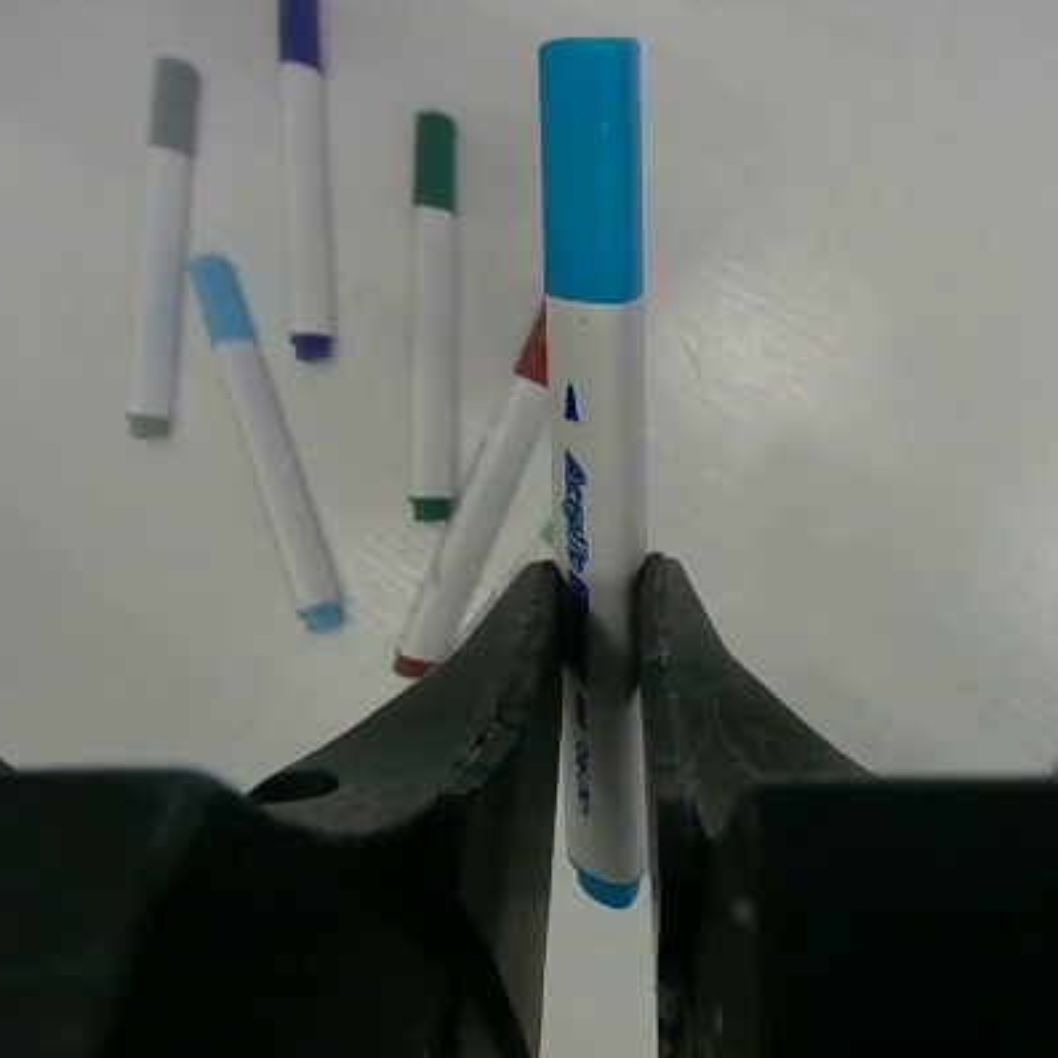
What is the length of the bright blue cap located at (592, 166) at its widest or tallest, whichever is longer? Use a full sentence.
The true length of the bright blue cap located at (592, 166), not its pixel size, is 3.0 cm.
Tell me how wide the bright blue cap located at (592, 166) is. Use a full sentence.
Side to side, the width of the bright blue cap located at (592, 166) is about 1.2 cm.
